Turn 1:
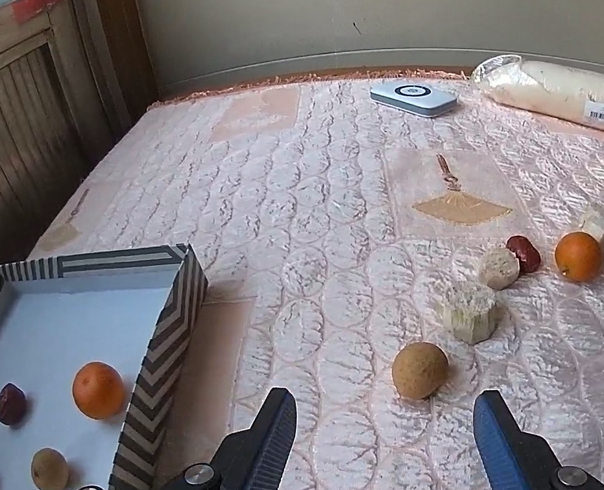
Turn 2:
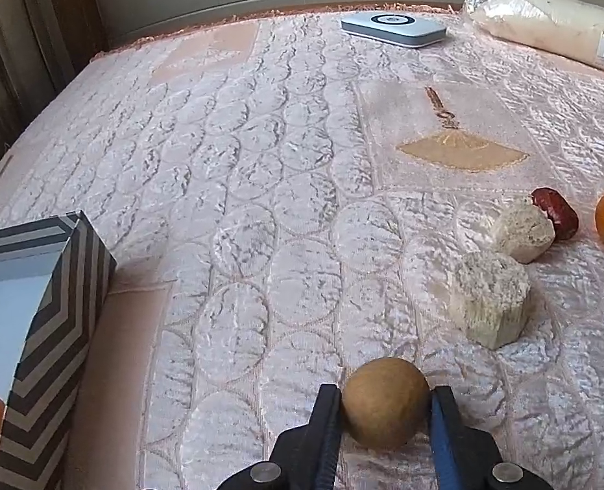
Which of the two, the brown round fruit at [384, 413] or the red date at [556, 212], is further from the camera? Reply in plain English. Probably the red date.
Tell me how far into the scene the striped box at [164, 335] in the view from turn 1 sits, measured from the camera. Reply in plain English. 7.8 inches, roughly.
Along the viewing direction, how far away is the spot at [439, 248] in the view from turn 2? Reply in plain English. Somewhere near 6.3 inches.
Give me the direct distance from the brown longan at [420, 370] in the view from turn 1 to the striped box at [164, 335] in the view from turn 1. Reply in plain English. It comes to 5.2 inches.
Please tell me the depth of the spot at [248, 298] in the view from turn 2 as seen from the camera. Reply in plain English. I'd estimate 6.2 inches.
